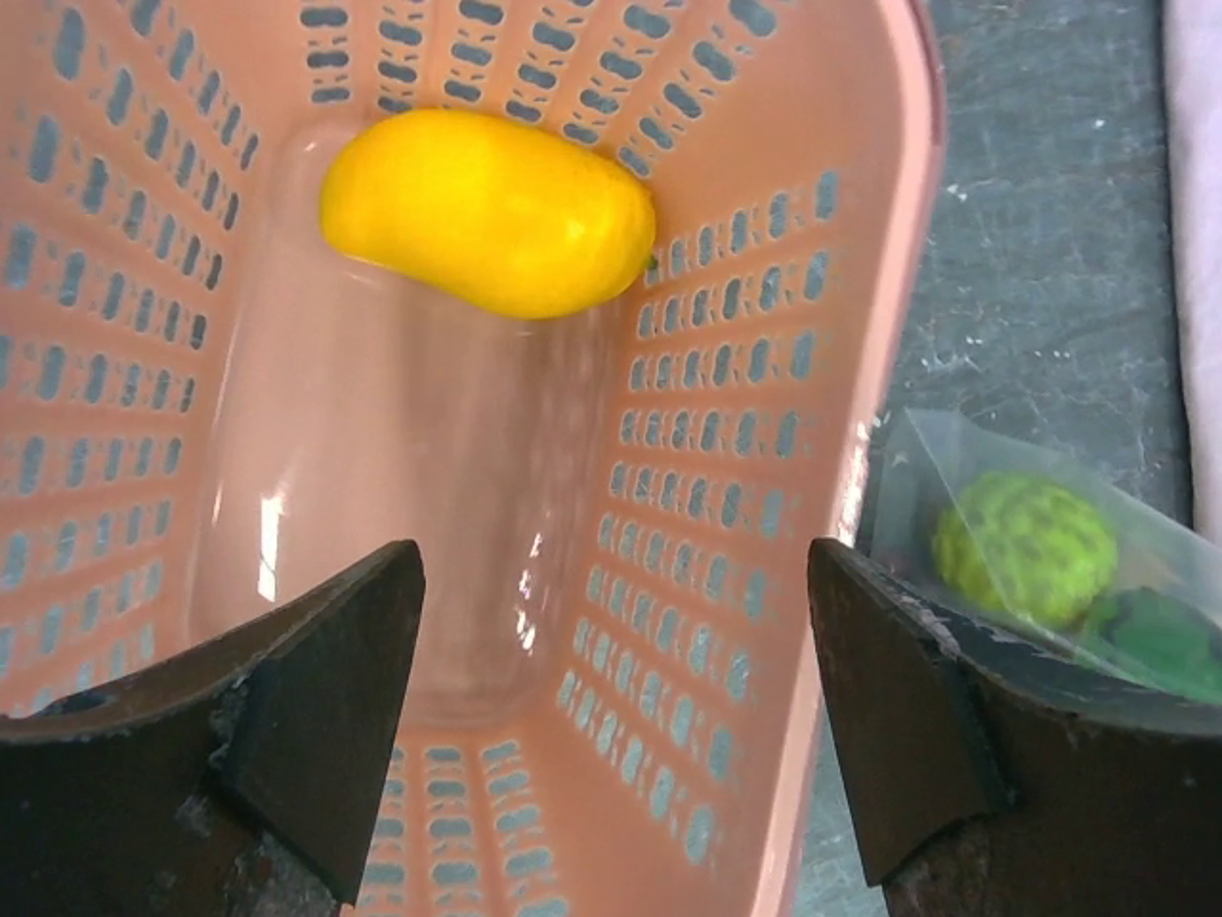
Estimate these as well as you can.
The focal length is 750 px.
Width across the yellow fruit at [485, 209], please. 6.4 centimeters
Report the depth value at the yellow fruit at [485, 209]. 25.2 centimeters
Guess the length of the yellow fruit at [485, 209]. 11.3 centimeters
